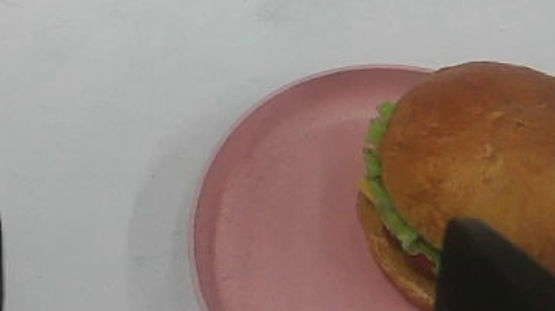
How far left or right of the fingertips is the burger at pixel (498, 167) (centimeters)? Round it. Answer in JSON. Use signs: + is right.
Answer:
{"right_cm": 11}
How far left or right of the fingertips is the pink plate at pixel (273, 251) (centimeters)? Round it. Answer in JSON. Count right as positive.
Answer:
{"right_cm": 3}
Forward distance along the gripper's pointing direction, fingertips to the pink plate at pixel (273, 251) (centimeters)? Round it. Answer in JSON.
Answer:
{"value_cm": 23}
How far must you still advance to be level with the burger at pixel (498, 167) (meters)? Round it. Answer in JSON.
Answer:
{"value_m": 0.17}
